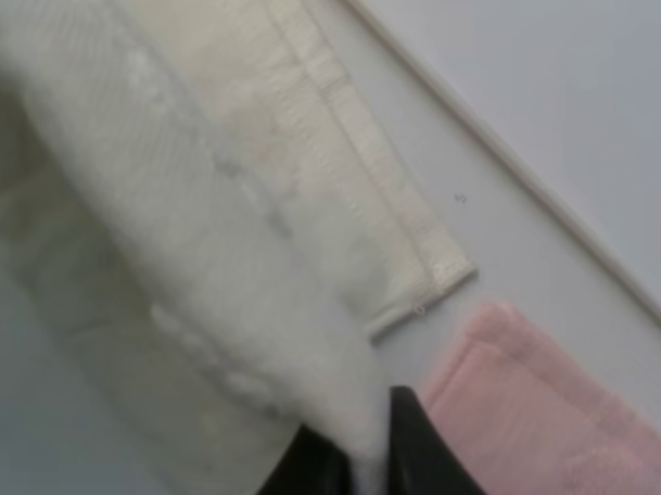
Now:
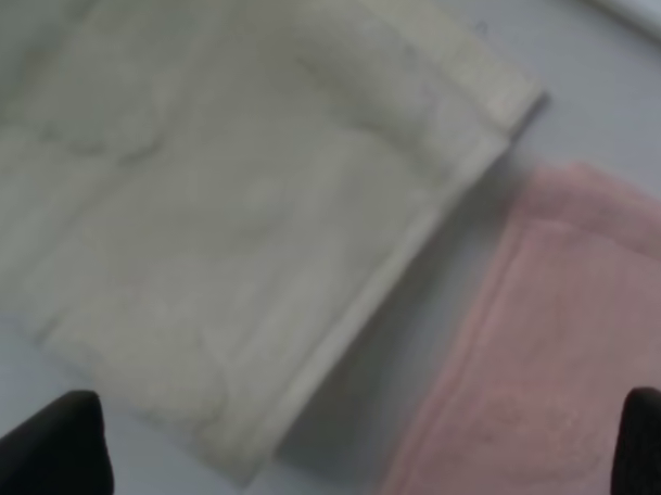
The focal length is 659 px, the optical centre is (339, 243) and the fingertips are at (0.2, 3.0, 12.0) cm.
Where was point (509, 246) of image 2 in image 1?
[457, 357]
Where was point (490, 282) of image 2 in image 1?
[437, 378]
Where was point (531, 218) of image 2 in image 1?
[475, 339]
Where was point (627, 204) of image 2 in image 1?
[539, 343]
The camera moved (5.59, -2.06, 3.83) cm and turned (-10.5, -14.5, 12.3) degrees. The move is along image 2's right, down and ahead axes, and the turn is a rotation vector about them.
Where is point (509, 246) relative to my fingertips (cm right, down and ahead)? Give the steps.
Same point in image 1: (457, 357)
Lens distortion: small
Without the rotation = (457, 357) rotated by (10.5, 14.5, -12.3) degrees = (649, 191)
Parallax in x = 649 - 509 = 140 px
Pixels from centre = 649 - 339 = 310 px
Depth = (focal length × move right - pixels from centre × move ahead) / parallax = (659 × 5.59 - 310 × 3.83) / 140 = (3683.81 - 1187.3) / 140 = 2496.51 / 140 = 17.8 cm
Right of the camera = (x - centre x) × depth / focal length = (509 - 339) × 17.8 / 659 = 4.6 cm
Down from the camera = (y - centre y) × depth / focal length = (246 - 243) × 17.8 / 659 = 0.1 cm
Offset = (right, down, depth) - fingertips = (4.6, 0.1, 17.8) - (0.2, 3.0, 12.0) = (4.4, -2.9, 5.8) cm
Is that point where the fingertips would close? no
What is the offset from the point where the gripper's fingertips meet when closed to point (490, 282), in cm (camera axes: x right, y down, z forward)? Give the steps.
Same point in image 1: (437, 378)
Lens distortion: small
Without the rotation = (437, 378) rotated by (10.5, 14.5, -12.3) degrees = (630, 217)
Parallax in x = 630 - 490 = 140 px
Pixels from centre = 630 - 339 = 291 px
Depth = (focal length × move right - pixels from centre × move ahead) / parallax = (659 × 5.59 - 291 × 3.83) / 140 = (3683.81 - 1114.53) / 140 = 2569.28 / 140 = 18.4 cm
Right of the camera = (x - centre x) × depth / focal length = (490 - 339) × 18.4 / 659 = 4.2 cm
Down from the camera = (y - centre y) × depth / focal length = (282 - 243) × 18.4 / 659 = 1.1 cm
Offset = (right, down, depth) - fingertips = (4.2, 1.1, 18.4) - (0.2, 3.0, 12.0) = (4.0, -1.9, 6.4) cm
Is that point where the fingertips would close? no
